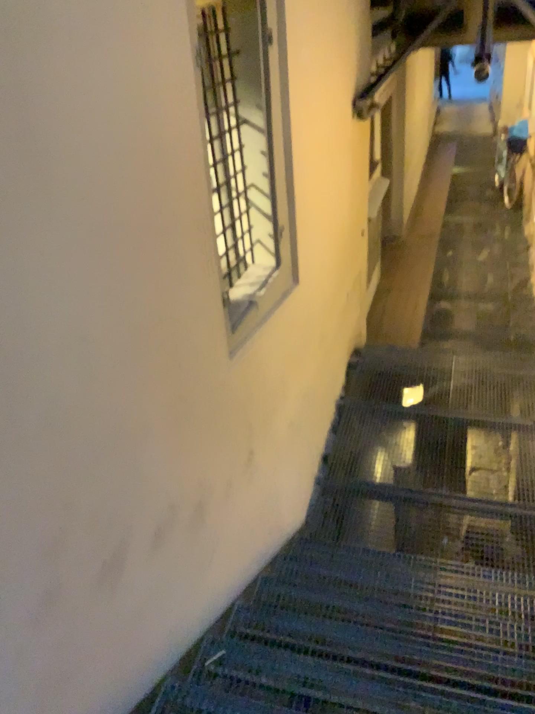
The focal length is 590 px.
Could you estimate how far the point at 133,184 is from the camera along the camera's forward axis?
1.78 m

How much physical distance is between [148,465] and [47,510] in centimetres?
54

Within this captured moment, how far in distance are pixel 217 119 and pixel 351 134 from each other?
6.03ft

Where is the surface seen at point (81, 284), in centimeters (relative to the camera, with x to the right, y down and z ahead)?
(-49, -17, 156)

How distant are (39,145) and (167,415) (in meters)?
1.07

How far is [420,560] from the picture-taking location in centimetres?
331

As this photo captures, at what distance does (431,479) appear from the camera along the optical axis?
4.08m

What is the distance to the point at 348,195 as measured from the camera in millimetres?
4711

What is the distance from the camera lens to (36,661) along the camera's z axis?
1.51m

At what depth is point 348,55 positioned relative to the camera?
4184mm

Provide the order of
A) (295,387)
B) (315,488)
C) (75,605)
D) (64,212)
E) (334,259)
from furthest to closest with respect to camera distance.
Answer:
1. (334,259)
2. (315,488)
3. (295,387)
4. (75,605)
5. (64,212)

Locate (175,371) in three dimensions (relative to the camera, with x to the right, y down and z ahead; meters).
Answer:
(-0.33, 0.08, 2.18)

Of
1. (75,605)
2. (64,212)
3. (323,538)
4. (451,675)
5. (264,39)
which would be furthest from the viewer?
(323,538)

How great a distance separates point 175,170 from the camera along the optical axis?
2.04m

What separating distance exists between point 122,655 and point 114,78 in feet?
5.85

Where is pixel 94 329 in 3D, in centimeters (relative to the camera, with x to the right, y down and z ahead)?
(-48, -6, 165)

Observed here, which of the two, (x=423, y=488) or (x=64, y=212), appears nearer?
(x=64, y=212)

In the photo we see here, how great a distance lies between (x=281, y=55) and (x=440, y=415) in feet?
9.49

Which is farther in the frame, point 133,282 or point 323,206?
point 323,206

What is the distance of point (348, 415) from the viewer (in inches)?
189

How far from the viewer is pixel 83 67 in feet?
4.88

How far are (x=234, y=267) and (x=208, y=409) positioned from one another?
1034 millimetres

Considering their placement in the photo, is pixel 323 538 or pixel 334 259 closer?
pixel 323 538
